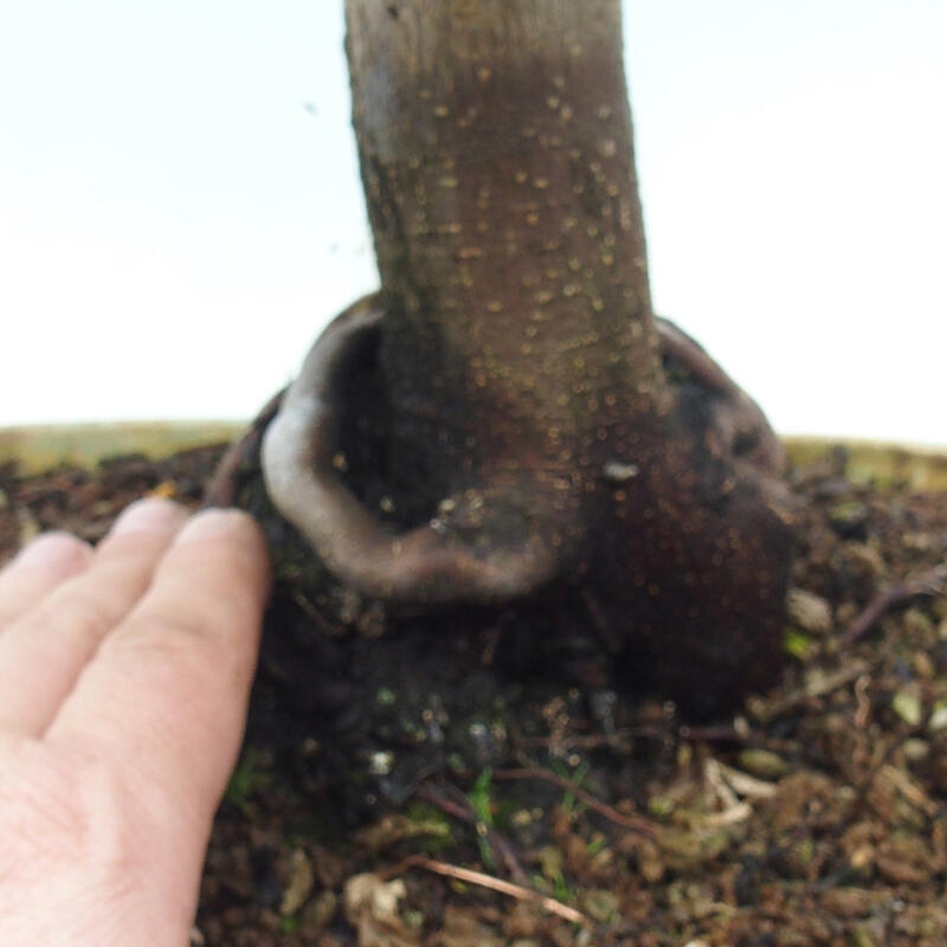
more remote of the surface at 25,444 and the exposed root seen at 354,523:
the surface at 25,444
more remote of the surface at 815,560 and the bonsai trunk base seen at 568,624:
the surface at 815,560
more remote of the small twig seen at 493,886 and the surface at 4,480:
the surface at 4,480
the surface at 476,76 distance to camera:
28.2 centimetres
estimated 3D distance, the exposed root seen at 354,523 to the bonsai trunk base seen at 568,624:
5.9 centimetres
